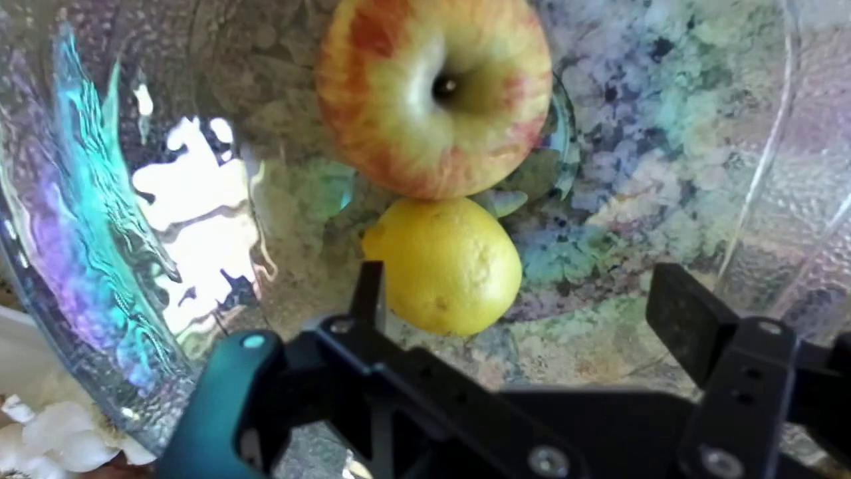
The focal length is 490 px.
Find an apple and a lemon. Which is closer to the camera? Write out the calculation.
Apple: pixel (435, 65), depth ≈ 14.9 cm
Lemon: pixel (444, 248), depth ≈ 18.0 cm
Compare the depths: 14.9 < 18.0
Closer: apple
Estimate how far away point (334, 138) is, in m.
0.163
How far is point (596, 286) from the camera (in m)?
0.255
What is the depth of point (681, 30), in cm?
21.5
